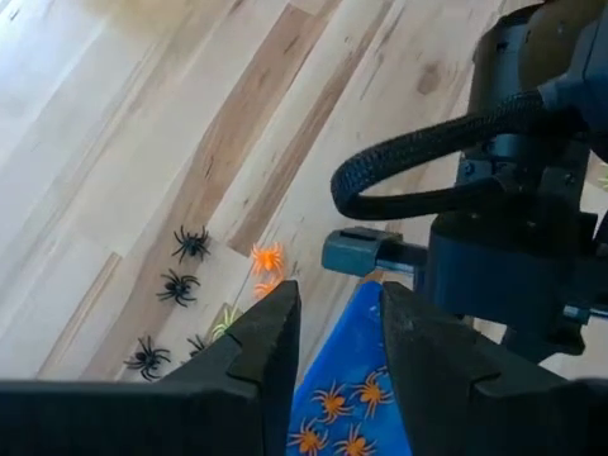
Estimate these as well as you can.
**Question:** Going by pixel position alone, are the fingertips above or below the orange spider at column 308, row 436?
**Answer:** Above.

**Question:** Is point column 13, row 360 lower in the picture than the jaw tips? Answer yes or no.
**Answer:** Yes.

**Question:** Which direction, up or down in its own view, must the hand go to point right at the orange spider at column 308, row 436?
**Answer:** Down.

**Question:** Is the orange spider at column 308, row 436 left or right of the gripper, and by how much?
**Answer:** Left by 9mm.

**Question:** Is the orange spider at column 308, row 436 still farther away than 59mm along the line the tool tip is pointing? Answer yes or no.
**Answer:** Yes.

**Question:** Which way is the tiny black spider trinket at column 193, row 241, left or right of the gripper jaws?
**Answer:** Left.

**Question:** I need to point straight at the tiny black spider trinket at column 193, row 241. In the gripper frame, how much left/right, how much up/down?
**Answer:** Left by 104mm, down by 68mm.

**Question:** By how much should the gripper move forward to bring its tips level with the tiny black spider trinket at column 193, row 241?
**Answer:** ~217mm.

